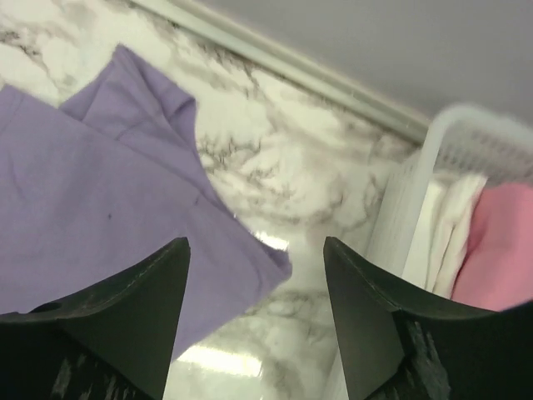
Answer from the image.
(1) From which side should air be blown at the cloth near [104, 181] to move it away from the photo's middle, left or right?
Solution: Right.
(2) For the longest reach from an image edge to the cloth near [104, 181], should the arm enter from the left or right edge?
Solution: Right.
